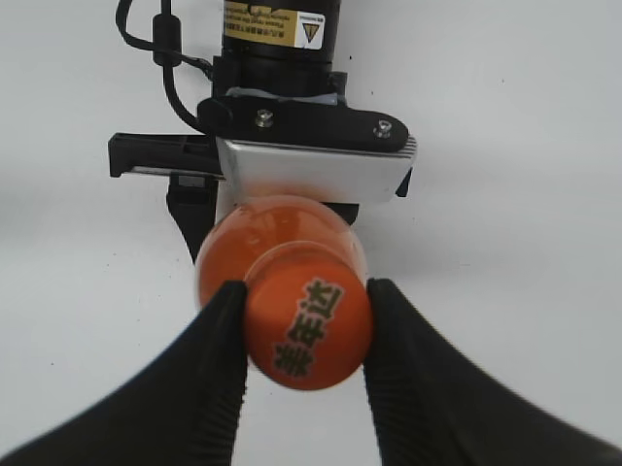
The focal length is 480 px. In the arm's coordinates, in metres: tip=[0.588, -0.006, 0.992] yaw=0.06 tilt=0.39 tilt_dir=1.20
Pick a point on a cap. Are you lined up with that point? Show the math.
Cap: pixel (308, 331)
Spot straight below the gripper: (308, 315)
Offset right in the picture ≈ -0.003 m
Offset up in the picture ≈ 0.002 m
Picture right, in the arm's axes = (cos(yaw), sin(yaw)) = (cos(0.06), sin(0.06)) = (0.998, 0.060)
Picture up, in the arm's axes = (-sin(yaw), cos(yaw)) = (-0.060, 0.998)
Move = offset right × picture right + offset up × picture up = -0.003 × (0.998, 0.060) + 0.002 × (-0.060, 0.998) = (-0.003, 0.002) m
Target = tip + move = (0.588, -0.006) + (-0.003, 0.002) = (0.585, -0.004) m
Distance to move = √((-0.003)² + 0.002²) = 0.004 m
Lined up (within 0.02 m)? 0.004 < 0.02, so yes
